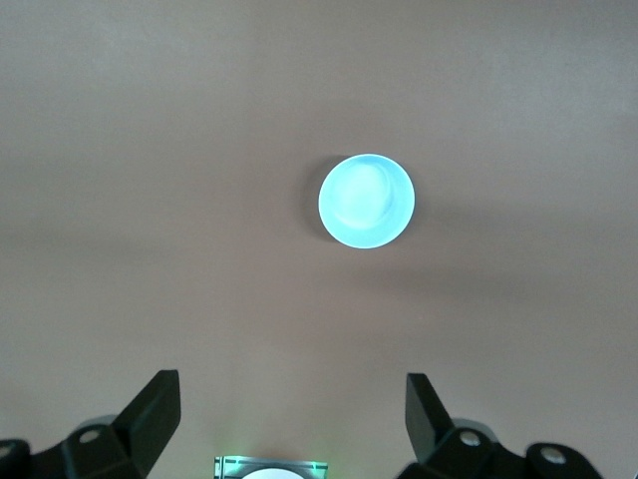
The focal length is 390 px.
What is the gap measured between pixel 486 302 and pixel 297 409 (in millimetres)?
349

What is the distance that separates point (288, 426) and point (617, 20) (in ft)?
2.41

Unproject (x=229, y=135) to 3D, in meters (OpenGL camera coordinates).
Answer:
(-0.116, 0.134, -0.489)

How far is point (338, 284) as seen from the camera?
0.56 meters

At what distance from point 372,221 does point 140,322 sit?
37.4 cm

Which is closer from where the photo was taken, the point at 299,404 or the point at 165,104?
the point at 165,104

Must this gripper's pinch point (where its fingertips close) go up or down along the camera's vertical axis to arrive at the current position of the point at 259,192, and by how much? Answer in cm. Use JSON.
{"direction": "up", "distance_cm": 12.5}

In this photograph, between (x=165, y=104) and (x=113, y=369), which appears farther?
(x=113, y=369)

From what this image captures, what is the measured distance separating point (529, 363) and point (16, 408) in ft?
2.73

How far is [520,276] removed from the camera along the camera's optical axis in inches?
22.39

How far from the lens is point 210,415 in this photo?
2.088 feet

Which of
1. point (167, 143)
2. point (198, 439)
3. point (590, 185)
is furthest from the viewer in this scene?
point (198, 439)

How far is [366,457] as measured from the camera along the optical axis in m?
0.68

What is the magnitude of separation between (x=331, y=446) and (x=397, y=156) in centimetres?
50.3

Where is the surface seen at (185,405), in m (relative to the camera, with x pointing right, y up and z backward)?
(-0.222, -0.269, -0.627)

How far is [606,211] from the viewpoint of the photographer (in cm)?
53.9

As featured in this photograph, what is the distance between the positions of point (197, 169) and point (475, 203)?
14.78 inches

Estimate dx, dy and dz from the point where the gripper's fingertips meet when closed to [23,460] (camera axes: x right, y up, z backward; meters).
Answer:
(-0.067, 0.002, 0.064)

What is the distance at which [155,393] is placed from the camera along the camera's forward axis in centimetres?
13.0

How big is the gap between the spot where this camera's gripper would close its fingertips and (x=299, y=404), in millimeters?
516

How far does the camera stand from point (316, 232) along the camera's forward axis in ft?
1.76

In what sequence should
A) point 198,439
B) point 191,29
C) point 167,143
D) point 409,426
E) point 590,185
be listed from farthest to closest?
point 198,439 → point 590,185 → point 167,143 → point 191,29 → point 409,426

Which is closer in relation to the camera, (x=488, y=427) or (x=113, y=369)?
(x=113, y=369)

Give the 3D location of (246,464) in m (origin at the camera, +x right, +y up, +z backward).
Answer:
(-0.132, -0.395, -0.677)

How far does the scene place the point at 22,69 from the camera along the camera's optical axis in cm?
45.6

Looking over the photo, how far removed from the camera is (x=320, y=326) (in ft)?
1.92

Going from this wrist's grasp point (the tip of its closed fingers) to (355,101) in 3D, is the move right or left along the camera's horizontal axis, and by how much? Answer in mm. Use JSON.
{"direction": "right", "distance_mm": 53}
